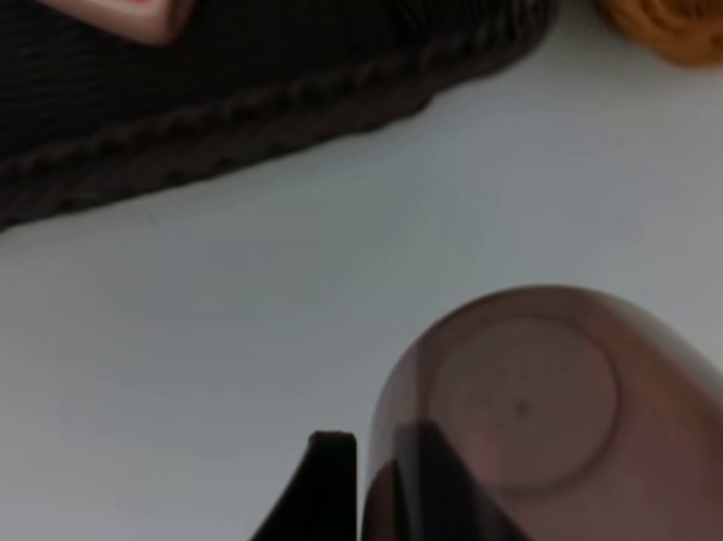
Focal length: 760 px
The camera is separated from the spot at (x=612, y=83) by 34 centimetres.
The 3D distance between the spot at (x=569, y=61) and the spot at (x=658, y=91) comes to 4 centimetres.
The distance between the lens and the spot at (x=198, y=220) is 32 centimetres.
Judging by eye, the spot at (x=658, y=91) is 34 centimetres from the camera.
Measured in 3D, the distance from the spot at (x=244, y=179) to the spot at (x=612, y=83) is 17 centimetres.
The depth of the spot at (x=569, y=61) is 34 centimetres.
